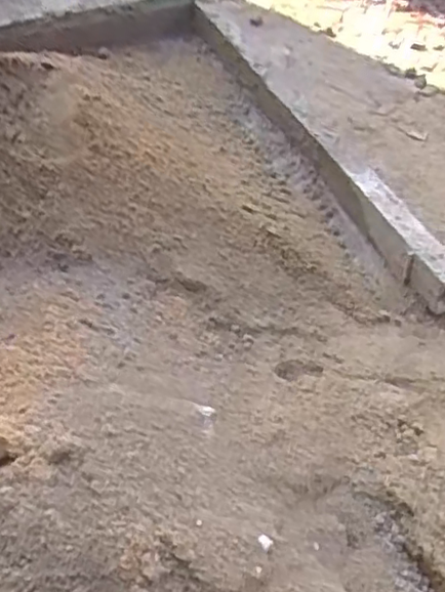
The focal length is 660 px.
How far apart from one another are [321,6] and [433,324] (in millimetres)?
1554

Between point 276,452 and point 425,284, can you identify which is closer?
point 276,452

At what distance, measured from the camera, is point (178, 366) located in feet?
3.997

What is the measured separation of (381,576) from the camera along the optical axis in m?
1.013

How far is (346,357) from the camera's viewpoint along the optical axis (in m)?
1.416

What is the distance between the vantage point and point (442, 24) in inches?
93.77

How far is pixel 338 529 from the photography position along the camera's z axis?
1.013 meters

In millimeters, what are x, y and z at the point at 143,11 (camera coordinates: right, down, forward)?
(-258, -943, 2302)

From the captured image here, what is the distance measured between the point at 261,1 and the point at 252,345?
1.836 m

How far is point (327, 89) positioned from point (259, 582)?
1662 mm

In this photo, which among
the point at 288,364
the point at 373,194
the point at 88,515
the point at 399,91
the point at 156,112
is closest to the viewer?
the point at 88,515

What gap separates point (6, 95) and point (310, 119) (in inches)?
30.64

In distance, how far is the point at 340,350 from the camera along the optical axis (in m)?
1.430

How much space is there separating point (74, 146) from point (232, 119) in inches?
28.21

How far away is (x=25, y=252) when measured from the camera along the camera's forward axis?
1441 millimetres

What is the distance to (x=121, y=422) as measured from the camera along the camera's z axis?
0.885 m

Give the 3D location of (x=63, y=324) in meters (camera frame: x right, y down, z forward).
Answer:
(-0.292, 0.054, 1.248)

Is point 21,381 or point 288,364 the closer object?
point 21,381

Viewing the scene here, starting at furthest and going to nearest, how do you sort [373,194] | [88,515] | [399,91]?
[399,91]
[373,194]
[88,515]

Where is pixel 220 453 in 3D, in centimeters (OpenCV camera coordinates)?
(-0.2, 22.6, 93.3)

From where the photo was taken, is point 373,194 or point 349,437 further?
point 373,194

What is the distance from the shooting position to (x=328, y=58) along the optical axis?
2.172 m

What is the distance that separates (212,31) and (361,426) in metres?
1.533
